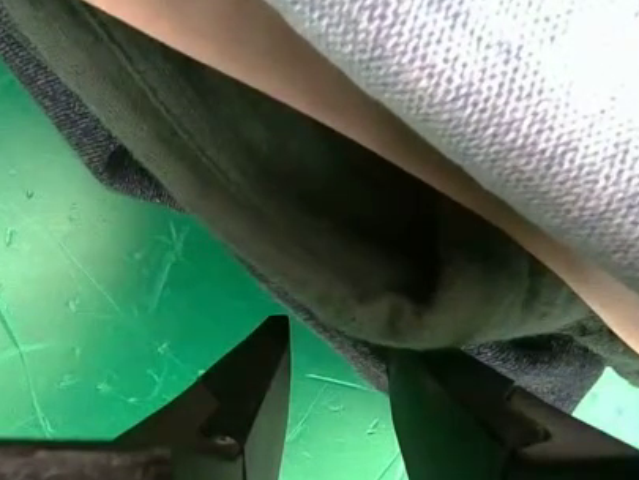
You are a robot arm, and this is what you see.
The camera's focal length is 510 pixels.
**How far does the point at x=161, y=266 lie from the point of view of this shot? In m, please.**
0.130

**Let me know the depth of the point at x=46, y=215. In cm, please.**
11.9

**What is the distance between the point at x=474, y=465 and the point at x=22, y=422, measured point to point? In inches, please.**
4.0

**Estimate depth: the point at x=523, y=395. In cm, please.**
7.1

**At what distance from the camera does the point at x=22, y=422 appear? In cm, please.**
11.3

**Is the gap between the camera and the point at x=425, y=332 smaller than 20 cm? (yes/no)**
yes

